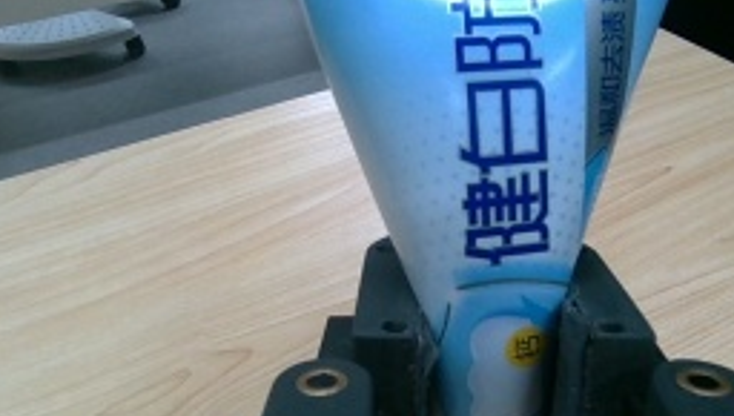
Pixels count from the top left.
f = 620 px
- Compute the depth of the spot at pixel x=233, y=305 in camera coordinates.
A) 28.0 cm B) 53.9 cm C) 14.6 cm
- A
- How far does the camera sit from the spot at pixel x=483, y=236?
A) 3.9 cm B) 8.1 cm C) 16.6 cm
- B
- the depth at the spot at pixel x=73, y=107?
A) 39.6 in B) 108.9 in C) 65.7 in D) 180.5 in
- C
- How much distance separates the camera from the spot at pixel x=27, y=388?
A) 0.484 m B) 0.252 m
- B
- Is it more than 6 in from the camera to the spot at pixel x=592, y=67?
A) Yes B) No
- B
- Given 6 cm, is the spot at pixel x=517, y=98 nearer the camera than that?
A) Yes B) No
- B
